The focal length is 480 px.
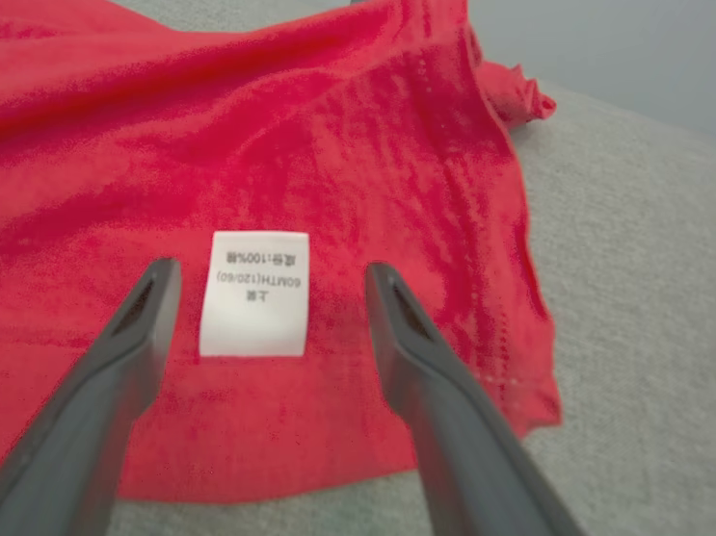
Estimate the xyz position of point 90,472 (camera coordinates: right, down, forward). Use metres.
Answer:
(-0.036, 0.028, 0.059)

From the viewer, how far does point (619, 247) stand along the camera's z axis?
7.43 inches

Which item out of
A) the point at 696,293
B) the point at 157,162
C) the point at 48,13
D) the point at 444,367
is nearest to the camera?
the point at 444,367

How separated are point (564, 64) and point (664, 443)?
19.03 inches

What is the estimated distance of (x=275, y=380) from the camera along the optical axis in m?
0.111

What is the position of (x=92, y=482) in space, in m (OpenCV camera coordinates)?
(-0.036, 0.030, 0.059)

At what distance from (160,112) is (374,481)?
118 mm

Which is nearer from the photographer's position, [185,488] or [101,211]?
[185,488]

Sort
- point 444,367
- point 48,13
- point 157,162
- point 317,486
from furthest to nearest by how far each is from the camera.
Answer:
point 48,13 → point 157,162 → point 317,486 → point 444,367

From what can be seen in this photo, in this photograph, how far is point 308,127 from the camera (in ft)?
0.449

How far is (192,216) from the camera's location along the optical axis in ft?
0.417

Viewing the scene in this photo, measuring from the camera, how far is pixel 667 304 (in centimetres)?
17.7

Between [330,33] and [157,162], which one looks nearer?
[157,162]

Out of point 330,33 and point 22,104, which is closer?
point 22,104

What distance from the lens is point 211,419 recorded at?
0.347ft

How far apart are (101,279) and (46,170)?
0.036 metres

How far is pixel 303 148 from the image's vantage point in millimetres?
135

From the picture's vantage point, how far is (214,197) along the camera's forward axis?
5.17 inches

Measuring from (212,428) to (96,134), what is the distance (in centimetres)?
9.0

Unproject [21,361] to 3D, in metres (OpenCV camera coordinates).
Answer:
(-0.076, 0.022, 0.095)

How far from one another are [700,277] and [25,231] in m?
0.227

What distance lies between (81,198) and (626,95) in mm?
573

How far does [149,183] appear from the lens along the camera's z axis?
0.407ft
